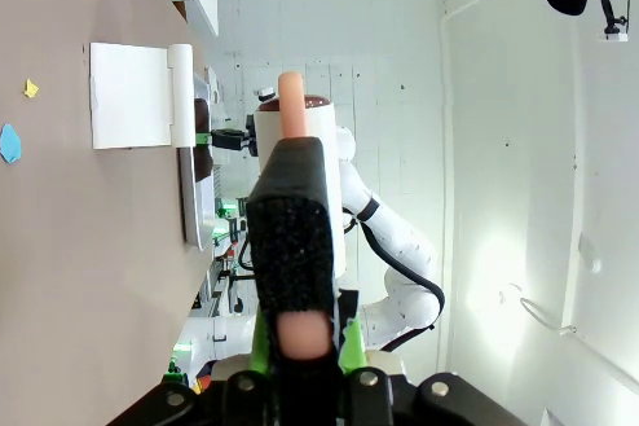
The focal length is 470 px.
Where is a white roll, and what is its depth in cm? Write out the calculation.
Pixel: (181, 57)
Opposite edges: (179, 44), (183, 146)
Apparent size = sqrt((183 - 179)**2 + (146 - 44)**2) = 102 px
Real size ~ 10.6 cm
Distance = focal length * real size / apparent size = 470 * 10.6 / 102 = 48.8 cm
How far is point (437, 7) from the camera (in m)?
4.073
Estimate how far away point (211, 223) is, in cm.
115.3
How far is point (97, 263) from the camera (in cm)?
42.3
